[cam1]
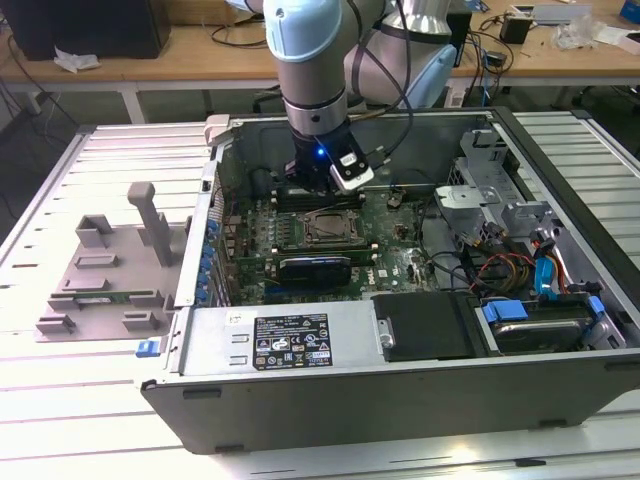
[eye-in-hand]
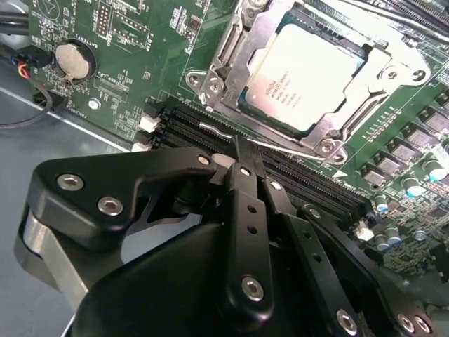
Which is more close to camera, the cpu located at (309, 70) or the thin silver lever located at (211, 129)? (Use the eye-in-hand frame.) Of the cpu located at (309, 70) and the thin silver lever located at (211, 129), nearest the camera position is the cpu.
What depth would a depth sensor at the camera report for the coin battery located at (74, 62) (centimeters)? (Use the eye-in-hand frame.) The coin battery located at (74, 62) sits 15.7 cm from the camera.
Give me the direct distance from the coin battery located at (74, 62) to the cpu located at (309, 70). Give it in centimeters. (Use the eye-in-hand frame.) The direct distance between the coin battery located at (74, 62) and the cpu located at (309, 70) works out to 12.9 cm.
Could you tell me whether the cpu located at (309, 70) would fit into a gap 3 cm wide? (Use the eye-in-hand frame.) no
